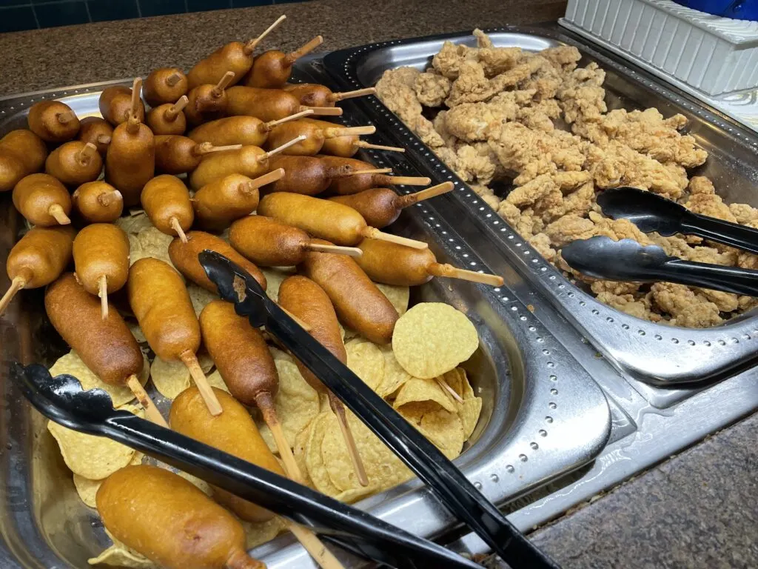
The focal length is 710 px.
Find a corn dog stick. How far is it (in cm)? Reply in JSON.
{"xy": [201, 382], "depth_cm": 43.0}
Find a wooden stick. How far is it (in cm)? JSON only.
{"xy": [349, 439], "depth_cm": 42.2}
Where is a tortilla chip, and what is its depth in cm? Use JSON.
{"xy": [93, 380], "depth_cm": 48.2}
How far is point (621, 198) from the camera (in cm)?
63.0
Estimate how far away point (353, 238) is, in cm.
52.9
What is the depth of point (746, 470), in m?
0.431
